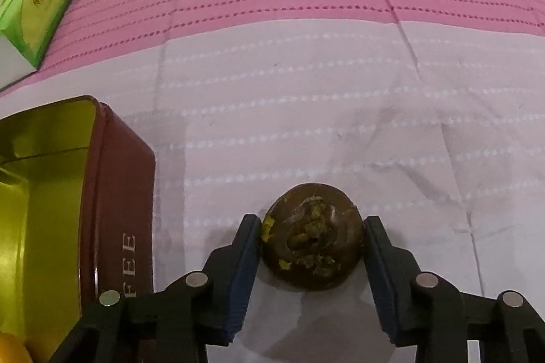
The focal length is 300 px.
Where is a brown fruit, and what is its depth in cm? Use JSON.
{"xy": [312, 237], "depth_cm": 10.1}
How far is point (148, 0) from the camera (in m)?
0.200
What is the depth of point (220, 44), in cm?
17.1
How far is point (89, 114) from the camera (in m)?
0.108
